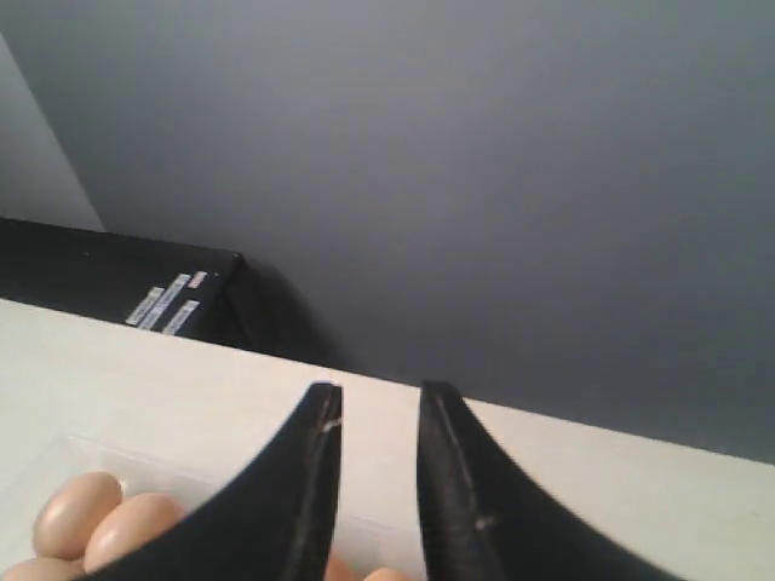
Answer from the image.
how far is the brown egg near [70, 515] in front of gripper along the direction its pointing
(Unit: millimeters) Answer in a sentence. In the pointing direction, the distance still to close between the jaws and the brown egg near [70, 515] is 186 mm.
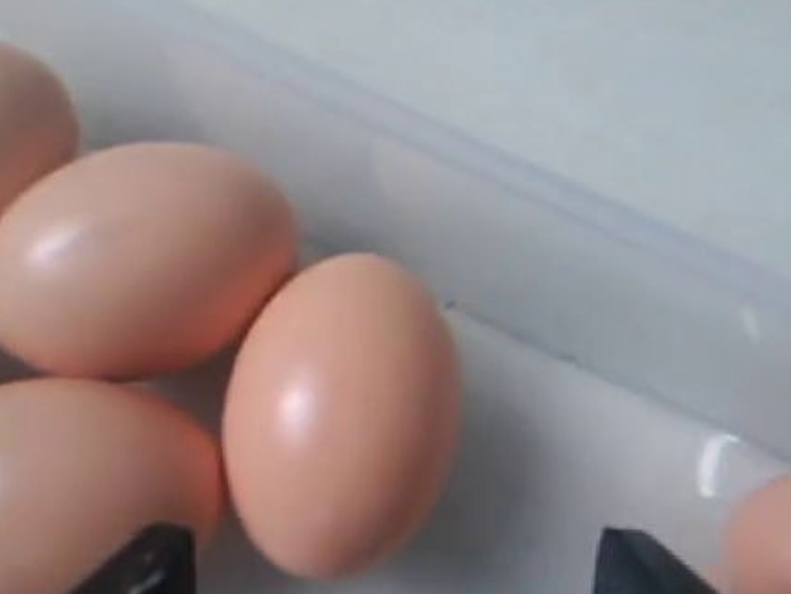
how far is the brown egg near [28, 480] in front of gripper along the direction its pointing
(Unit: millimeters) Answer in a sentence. In the pointing direction, the distance still to close between the jaws and the brown egg near [28, 480] is 27 mm.
